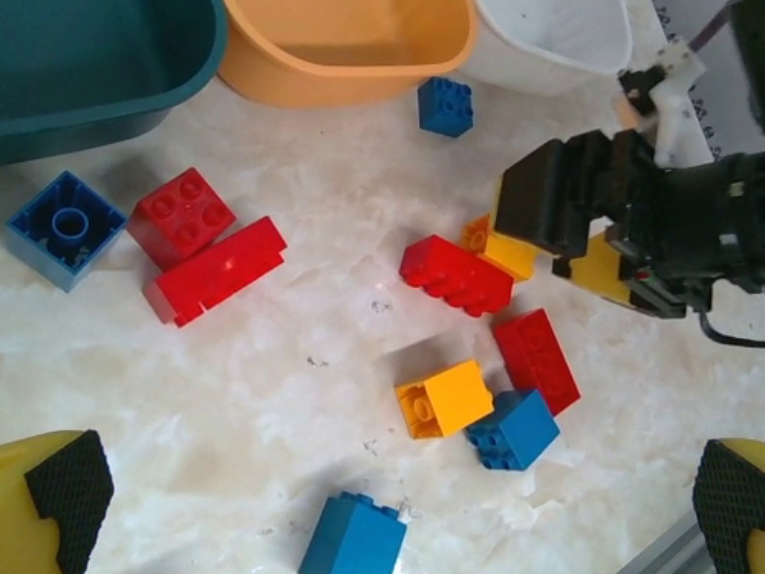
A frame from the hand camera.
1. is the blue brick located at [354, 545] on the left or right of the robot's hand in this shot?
left
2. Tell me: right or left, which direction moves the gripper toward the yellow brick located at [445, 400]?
right
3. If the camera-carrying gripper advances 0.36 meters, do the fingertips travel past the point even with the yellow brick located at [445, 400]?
yes
